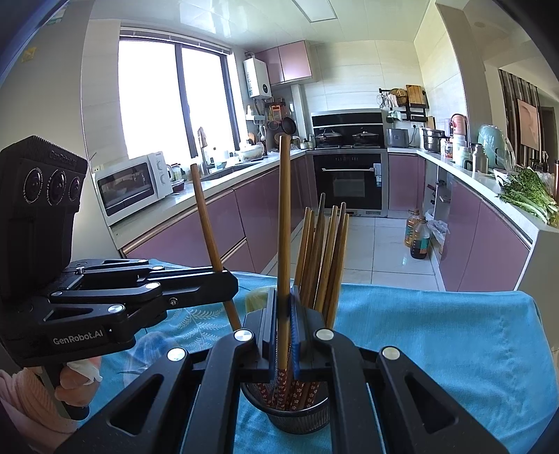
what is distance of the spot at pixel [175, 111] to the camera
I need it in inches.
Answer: Depth: 54.7 in.
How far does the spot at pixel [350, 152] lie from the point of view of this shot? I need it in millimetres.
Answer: Approximately 2040 mm.
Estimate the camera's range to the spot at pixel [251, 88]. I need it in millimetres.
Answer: I'd say 1992 mm.
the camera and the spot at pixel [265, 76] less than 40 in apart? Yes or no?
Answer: No.
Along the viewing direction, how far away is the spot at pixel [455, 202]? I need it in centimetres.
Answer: 90.4 cm or so.
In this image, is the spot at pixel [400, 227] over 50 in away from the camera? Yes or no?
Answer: Yes.
